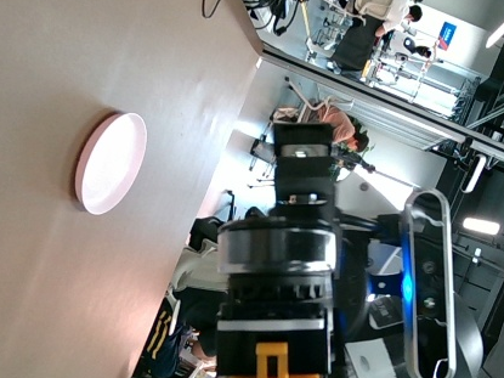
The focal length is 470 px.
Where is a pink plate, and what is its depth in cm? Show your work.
Pixel: (109, 163)
Edge pixels: (86, 209), (134, 113)
Apparent span = √((134 - 86)² + (209 - 113)²) = 107 px
Real span ≈ 17.6 cm
Depth = focal length · real span / apparent span = 470 · 17.6 / 107 = 77.3 cm
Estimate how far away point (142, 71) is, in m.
0.789
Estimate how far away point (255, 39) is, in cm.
131.0
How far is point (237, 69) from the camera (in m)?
1.264
